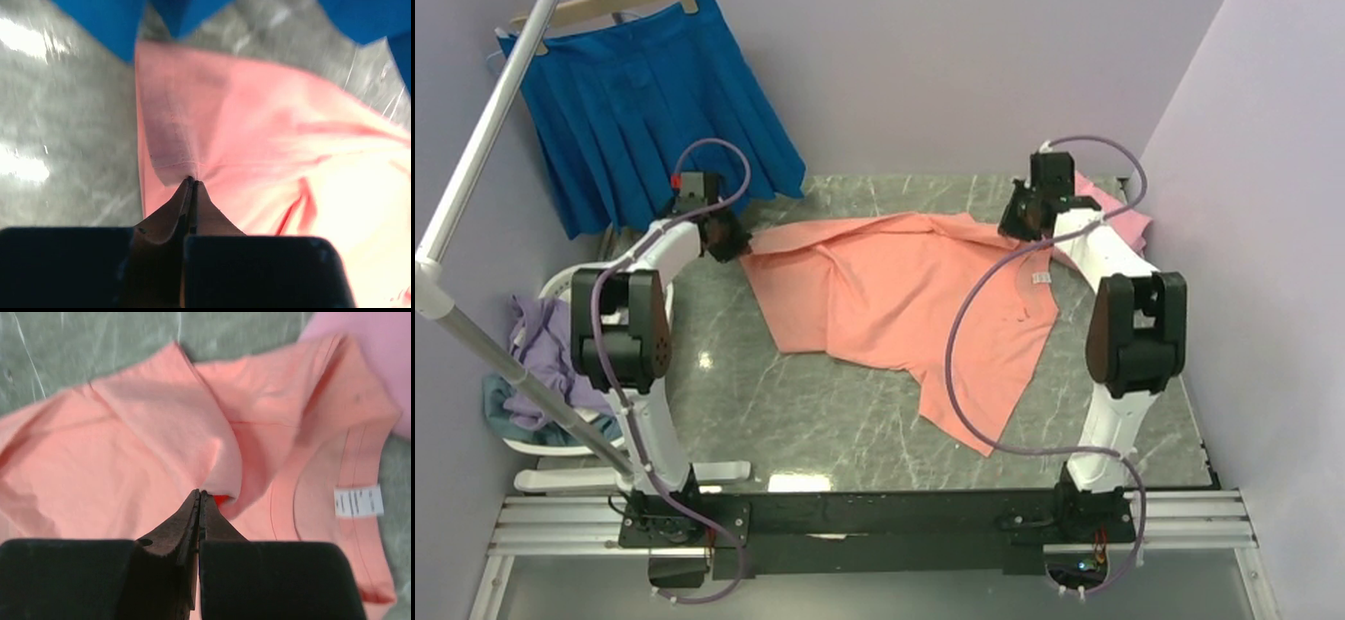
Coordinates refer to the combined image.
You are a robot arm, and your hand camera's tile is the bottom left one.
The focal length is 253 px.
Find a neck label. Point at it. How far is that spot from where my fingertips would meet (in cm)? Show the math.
Where the fingertips would meet: pixel (201, 495), depth: about 14.9 cm
Neck label: pixel (358, 502), depth: about 21.6 cm
Forward = object depth - fingertip depth = 21.6 - 14.9 = 6.7 cm
Right of the fingertips: about 13.3 cm
Down from the fingertips: about 1.4 cm
Total distance = sqrt(forward^2 + right^2 + down^2) = sqrt(6.7^2 + 13.3^2 + 1.4^2) = 15.0 cm
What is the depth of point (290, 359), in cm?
20.6
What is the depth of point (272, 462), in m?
0.219
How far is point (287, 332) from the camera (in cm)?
21.4
